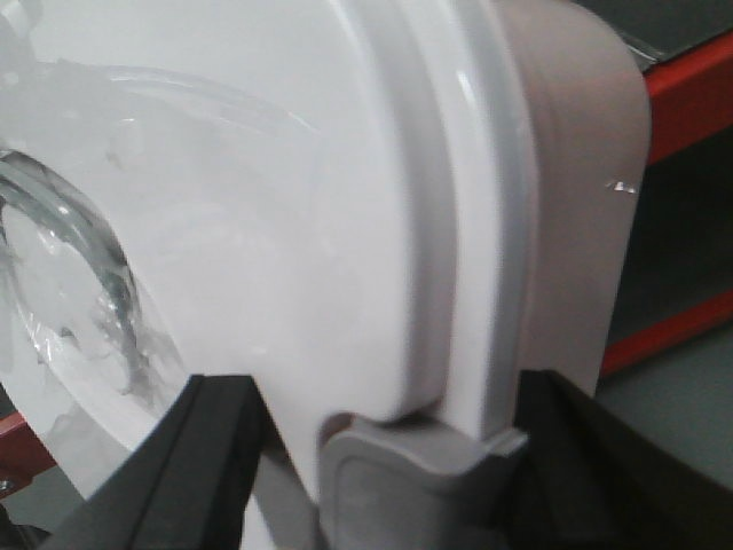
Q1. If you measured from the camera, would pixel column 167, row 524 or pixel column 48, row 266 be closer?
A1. Pixel column 167, row 524

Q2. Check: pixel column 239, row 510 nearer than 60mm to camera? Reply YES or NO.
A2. NO

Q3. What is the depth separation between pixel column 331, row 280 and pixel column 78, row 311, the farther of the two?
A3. 90mm

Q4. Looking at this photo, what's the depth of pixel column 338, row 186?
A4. 85mm

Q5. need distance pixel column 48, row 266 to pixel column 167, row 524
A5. 141mm

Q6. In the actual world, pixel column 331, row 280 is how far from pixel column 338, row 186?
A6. 16mm

